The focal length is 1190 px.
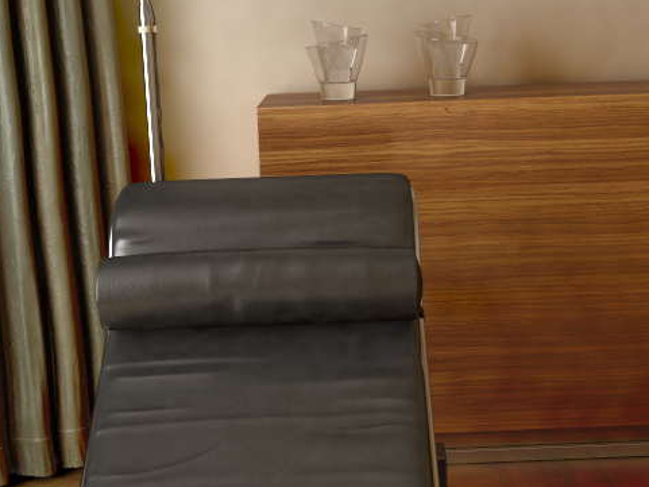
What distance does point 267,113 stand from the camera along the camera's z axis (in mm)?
2766

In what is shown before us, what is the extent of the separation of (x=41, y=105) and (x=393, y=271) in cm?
117

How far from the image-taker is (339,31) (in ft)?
9.28

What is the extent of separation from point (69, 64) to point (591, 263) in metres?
1.34

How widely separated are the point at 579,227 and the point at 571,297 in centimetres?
17

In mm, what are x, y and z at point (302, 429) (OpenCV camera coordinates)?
(-35, 308, 1982)

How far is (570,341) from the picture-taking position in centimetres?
286

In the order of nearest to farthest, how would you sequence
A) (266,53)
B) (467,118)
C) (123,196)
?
(123,196) < (467,118) < (266,53)

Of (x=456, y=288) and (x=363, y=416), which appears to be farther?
(x=456, y=288)

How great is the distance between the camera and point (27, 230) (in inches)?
112

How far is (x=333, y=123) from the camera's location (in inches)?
109

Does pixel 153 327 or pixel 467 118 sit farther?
pixel 467 118

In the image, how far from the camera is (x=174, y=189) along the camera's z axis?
90.3 inches

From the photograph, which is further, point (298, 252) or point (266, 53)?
point (266, 53)

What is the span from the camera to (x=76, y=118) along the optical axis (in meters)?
2.90

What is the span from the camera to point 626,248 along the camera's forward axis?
2813 mm

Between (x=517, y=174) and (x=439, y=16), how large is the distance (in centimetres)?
59

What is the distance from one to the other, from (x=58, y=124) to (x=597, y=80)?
1.41 metres

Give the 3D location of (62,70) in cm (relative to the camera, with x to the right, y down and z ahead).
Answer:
(-63, -42, 289)

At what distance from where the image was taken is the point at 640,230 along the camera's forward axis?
9.20 ft

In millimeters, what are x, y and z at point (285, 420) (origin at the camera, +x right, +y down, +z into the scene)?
(-65, 295, 1997)

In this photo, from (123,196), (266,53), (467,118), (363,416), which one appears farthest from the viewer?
(266,53)

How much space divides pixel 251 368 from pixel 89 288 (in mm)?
997
